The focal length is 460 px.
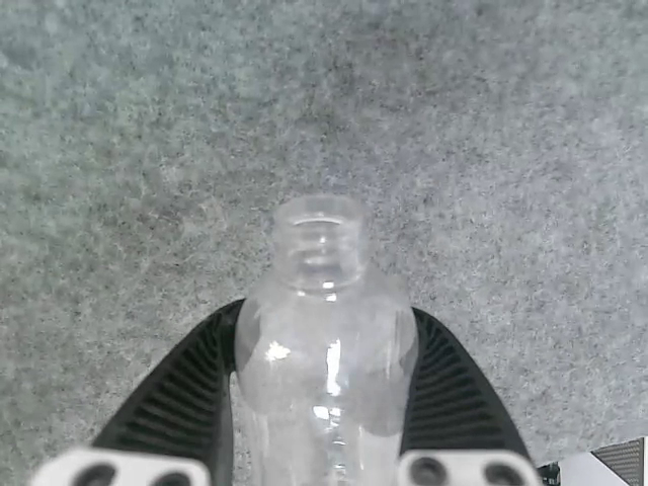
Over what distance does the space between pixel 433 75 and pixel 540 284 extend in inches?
5.04

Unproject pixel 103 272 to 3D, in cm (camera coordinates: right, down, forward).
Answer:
(-10.1, 1.3, 20.2)

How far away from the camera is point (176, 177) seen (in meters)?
0.199

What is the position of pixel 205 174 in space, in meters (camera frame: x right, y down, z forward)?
(-0.057, -0.030, 0.202)

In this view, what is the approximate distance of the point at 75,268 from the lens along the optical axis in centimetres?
19.8

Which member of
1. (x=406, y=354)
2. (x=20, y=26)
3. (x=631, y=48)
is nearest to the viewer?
(x=406, y=354)

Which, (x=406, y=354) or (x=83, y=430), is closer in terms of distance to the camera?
(x=406, y=354)

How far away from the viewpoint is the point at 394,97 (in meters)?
0.213

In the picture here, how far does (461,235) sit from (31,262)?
199 millimetres

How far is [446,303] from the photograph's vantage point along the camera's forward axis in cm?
24.4

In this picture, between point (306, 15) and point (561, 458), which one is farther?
point (561, 458)

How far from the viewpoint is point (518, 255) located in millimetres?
247

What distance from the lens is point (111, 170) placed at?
0.634ft

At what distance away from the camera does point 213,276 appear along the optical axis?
0.213 metres

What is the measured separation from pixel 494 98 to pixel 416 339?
0.508 ft

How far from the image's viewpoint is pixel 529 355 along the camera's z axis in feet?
0.865

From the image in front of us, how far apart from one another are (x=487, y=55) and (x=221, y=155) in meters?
0.134
